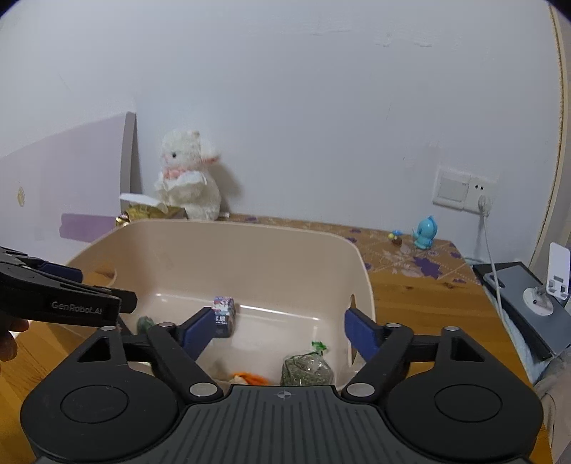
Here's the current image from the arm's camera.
- I'm trying to figure out if point [173, 37] or point [304, 350] is closer to the camera. Which?
A) point [173, 37] B) point [304, 350]
- B)
- Which sits further from the lens, point [339, 361] or point [153, 41]?
A) point [339, 361] B) point [153, 41]
- B)
- What is the depth value of point [142, 273]?
A) 729 millimeters B) 338 millimeters C) 3389 millimeters D) 1571 millimeters
- B)
- Which one is closer to the lens, point [449, 116] or point [123, 250], in this image?
A) point [449, 116] B) point [123, 250]
- B)
- Next, the distance between point [142, 273] and point [173, 37].
A) 366 millimeters B) 600 millimeters C) 983 millimeters D) 223 millimeters
- B)
